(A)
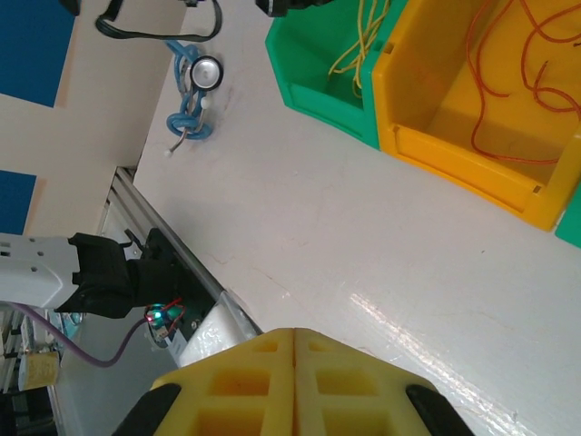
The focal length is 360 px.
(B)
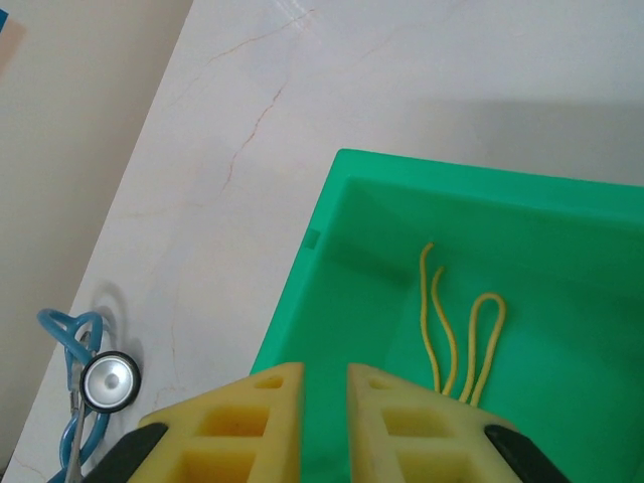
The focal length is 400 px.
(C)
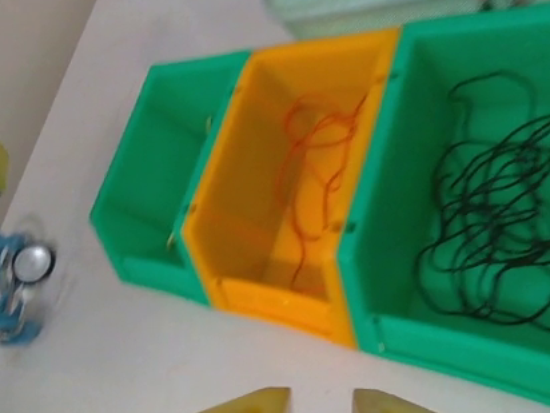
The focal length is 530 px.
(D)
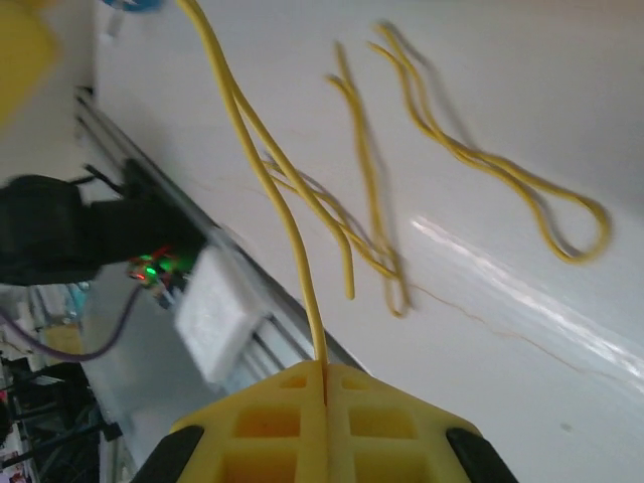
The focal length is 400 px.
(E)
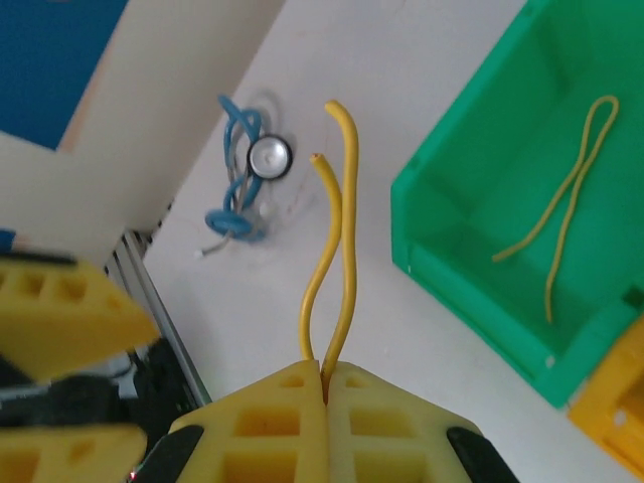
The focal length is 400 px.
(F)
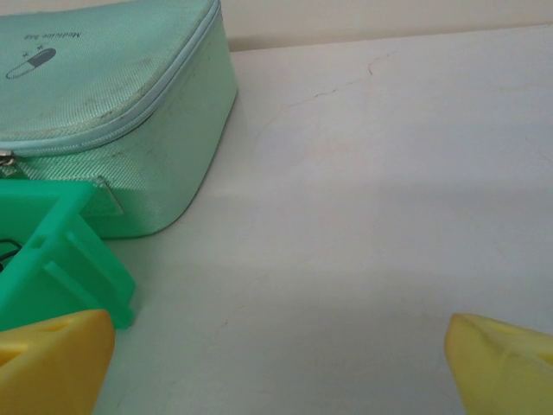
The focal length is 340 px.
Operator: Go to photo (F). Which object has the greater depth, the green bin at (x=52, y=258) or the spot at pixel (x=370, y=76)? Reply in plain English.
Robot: The spot at pixel (x=370, y=76).
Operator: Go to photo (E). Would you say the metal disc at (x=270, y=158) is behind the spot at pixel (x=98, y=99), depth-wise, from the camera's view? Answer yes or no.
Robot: No
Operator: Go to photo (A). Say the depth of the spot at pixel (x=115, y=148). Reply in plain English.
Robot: It's roughly 0.667 metres from the lens.
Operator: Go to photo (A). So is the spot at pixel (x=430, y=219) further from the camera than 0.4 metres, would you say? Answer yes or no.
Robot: No
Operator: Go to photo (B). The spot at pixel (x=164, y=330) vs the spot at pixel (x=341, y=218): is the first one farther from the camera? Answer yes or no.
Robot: Yes
